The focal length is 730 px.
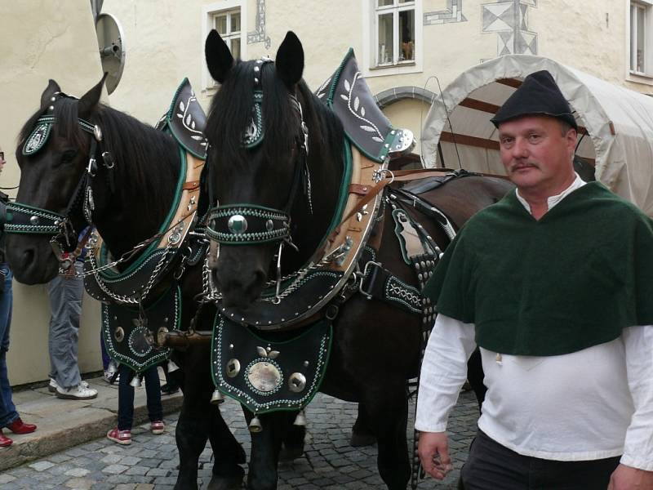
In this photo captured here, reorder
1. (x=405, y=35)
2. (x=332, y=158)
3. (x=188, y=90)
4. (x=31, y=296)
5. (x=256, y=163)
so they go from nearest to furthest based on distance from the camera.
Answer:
1. (x=256, y=163)
2. (x=332, y=158)
3. (x=188, y=90)
4. (x=31, y=296)
5. (x=405, y=35)

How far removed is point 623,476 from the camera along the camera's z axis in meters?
1.54

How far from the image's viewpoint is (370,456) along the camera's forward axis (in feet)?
13.5

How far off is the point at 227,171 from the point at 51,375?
362 centimetres

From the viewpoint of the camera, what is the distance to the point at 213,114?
2.22 m

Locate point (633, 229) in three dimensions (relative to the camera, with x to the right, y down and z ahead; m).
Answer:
(0.68, -0.04, 1.62)

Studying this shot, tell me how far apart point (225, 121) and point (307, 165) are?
13.3 inches

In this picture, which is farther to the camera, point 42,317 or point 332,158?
point 42,317

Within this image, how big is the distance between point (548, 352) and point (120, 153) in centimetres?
216

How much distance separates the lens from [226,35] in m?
13.0

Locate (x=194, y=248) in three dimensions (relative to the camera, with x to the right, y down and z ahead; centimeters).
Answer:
(-57, 2, 314)

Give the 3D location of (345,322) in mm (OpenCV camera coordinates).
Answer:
(67, 271, 2568)

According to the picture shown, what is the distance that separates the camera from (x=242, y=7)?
12.4 m

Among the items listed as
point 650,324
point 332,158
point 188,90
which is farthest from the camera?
point 188,90

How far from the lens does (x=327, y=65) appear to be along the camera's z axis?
11633mm

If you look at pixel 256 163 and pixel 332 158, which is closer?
pixel 256 163

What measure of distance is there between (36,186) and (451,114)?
12.0ft

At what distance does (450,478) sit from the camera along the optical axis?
3.66m

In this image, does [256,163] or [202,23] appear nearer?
[256,163]

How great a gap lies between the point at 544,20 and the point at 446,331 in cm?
955

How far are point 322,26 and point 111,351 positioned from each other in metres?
9.21

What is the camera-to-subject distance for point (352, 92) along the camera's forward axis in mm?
2965

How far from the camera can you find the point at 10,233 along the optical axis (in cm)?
291
